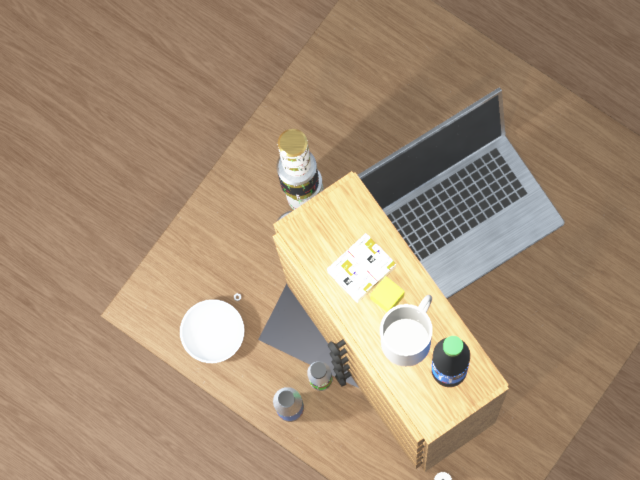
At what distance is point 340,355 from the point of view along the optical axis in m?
3.037

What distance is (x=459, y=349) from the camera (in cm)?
266.8

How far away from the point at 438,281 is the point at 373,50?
1.619 ft

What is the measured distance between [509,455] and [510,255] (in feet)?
1.264

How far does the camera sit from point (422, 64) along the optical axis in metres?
3.476

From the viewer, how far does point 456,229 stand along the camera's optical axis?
3.379 meters

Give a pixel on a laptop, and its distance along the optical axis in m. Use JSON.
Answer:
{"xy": [463, 196], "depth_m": 3.394}

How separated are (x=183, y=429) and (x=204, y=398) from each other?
87 millimetres

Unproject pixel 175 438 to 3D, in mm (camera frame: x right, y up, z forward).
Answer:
(-337, -463, 4056)

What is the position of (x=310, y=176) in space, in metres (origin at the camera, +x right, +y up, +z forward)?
(-0.018, 0.117, 3.203)

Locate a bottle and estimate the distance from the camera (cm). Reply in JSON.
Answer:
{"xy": [450, 361], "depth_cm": 272.0}

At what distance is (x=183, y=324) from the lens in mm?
3337

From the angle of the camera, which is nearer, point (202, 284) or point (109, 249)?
point (202, 284)

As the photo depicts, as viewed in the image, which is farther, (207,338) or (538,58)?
(538,58)

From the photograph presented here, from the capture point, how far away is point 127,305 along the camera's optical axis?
3387 millimetres

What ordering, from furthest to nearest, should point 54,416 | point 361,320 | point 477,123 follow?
point 54,416 > point 477,123 > point 361,320

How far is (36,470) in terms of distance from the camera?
405.3 centimetres

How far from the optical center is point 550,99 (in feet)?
11.305

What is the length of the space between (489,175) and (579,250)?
228mm
